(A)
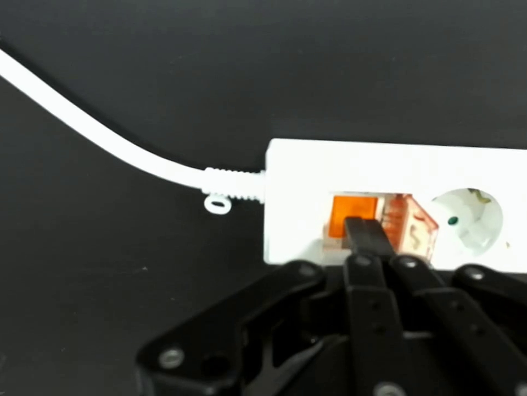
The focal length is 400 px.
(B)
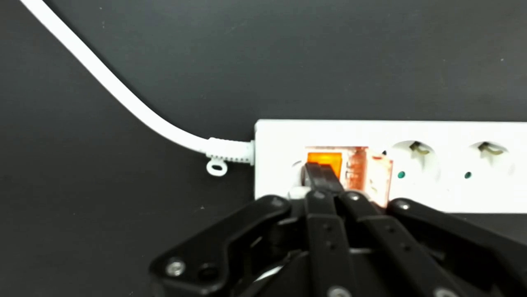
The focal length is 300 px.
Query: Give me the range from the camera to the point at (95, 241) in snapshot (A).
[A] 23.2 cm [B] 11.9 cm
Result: A
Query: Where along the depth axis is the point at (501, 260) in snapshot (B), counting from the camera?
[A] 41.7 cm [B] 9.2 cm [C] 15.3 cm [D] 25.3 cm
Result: B
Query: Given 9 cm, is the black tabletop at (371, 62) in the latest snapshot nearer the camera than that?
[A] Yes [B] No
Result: B
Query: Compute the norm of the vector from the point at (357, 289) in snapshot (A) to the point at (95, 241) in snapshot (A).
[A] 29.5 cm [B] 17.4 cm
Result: B
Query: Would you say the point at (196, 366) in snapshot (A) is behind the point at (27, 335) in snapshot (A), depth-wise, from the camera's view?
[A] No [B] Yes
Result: A
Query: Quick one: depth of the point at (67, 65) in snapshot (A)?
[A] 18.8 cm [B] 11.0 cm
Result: A
